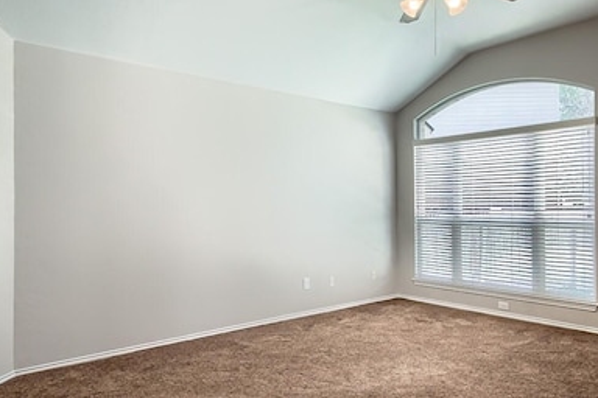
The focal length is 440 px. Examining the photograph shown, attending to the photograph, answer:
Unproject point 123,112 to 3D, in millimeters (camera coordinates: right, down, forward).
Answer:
(-1488, -748, 3953)

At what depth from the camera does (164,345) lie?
13.4ft

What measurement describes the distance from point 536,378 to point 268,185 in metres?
3.06

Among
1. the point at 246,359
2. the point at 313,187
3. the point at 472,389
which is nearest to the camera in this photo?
the point at 472,389

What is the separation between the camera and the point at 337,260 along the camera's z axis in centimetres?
539

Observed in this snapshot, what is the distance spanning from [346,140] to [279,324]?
235 centimetres

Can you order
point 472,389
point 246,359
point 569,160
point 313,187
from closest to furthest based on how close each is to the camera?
point 472,389 < point 246,359 < point 569,160 < point 313,187

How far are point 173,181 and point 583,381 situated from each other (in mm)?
3680

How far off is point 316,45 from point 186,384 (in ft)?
10.7

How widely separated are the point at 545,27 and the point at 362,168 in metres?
2.58

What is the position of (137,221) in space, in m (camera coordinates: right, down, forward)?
(-1.39, 0.19, 4.01)

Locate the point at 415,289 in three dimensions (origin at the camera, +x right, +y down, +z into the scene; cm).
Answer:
(157, 121, 576)

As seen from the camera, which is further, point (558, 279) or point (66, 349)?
point (558, 279)

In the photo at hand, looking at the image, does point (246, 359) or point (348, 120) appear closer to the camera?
point (246, 359)

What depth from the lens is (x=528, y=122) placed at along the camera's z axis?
15.2 feet

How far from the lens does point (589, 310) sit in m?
4.09

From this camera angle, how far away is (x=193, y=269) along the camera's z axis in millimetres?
4303

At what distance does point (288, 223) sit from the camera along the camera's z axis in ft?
16.4

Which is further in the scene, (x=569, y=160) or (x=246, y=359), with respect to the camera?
(x=569, y=160)

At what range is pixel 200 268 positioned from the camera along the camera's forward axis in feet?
14.2

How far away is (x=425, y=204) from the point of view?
5.71 metres

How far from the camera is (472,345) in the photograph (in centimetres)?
378

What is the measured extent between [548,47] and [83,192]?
464 cm
